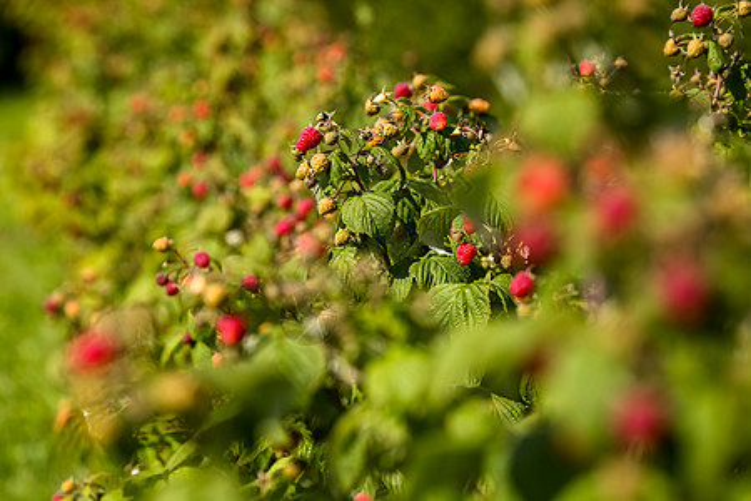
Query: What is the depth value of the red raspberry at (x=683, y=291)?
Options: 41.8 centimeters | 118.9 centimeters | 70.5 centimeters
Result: 41.8 centimeters
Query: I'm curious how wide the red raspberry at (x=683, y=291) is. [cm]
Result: 1.8 centimeters.
